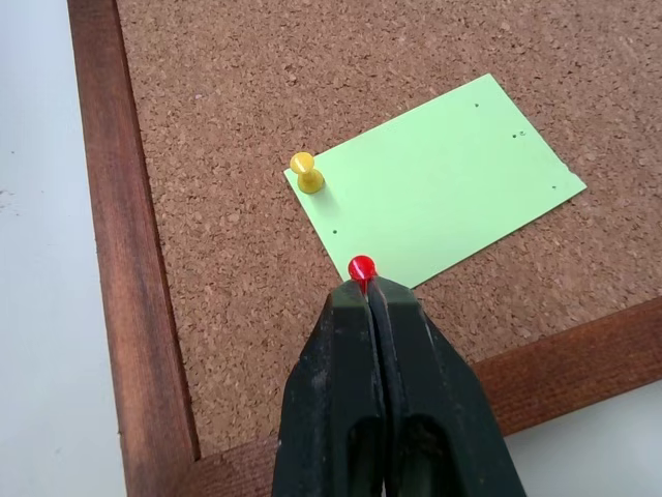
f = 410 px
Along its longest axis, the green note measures 7.6cm.
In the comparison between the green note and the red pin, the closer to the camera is the red pin.
